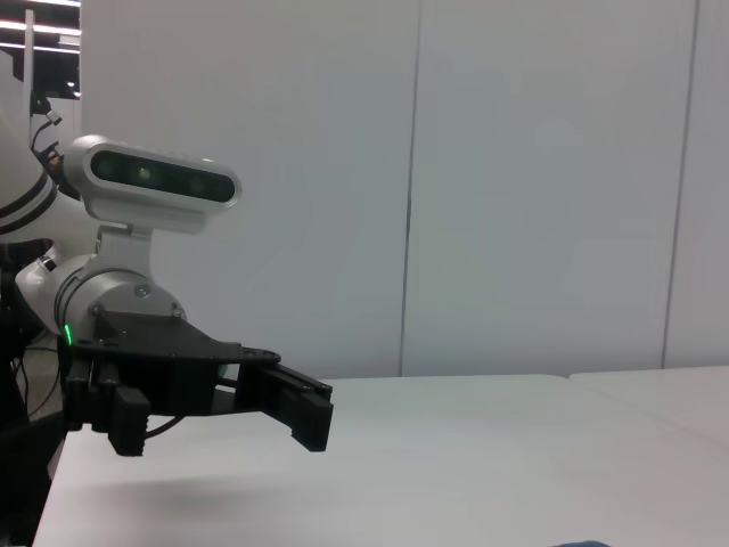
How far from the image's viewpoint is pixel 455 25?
0.913 meters

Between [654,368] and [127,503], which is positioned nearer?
[127,503]

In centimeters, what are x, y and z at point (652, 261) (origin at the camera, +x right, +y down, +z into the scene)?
(41.2, -2.2, 102.0)

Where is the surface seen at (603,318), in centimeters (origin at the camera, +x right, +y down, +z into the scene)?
(33.8, 6.1, 101.3)

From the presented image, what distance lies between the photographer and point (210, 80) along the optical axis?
0.841 meters

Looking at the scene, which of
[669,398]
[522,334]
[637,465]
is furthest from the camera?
[522,334]

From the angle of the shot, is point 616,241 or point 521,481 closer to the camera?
point 521,481

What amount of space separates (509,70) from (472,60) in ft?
0.180

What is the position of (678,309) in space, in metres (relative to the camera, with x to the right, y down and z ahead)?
(0.457, 0.049, 1.037)

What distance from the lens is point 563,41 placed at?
950mm

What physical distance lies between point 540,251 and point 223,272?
440 mm

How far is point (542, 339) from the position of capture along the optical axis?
3.262 feet

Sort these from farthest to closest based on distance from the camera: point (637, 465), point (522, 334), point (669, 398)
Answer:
point (522, 334), point (669, 398), point (637, 465)

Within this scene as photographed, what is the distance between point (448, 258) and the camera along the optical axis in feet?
3.109

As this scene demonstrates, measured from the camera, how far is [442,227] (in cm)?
94.1

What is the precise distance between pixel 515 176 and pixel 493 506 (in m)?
0.558

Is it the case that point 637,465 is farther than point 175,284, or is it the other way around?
point 175,284

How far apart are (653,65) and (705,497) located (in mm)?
661

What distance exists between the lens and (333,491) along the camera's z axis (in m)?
0.517

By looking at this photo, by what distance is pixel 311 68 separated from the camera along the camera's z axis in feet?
2.864

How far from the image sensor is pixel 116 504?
0.475m

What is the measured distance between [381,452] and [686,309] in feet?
2.104

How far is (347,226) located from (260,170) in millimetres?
134
